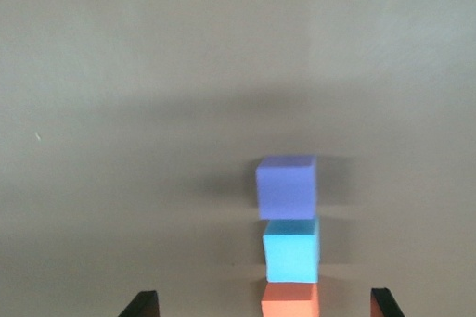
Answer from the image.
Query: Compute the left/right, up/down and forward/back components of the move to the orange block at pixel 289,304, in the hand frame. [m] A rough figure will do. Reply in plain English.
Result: The move is 0.01 meters right, 0.14 meters down and 0.25 meters forward.
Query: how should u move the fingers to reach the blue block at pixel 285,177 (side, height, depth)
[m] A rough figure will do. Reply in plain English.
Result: Travel 0.01 meters right, 0.02 meters up and 0.22 meters forward.
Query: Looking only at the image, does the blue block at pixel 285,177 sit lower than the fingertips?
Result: No.
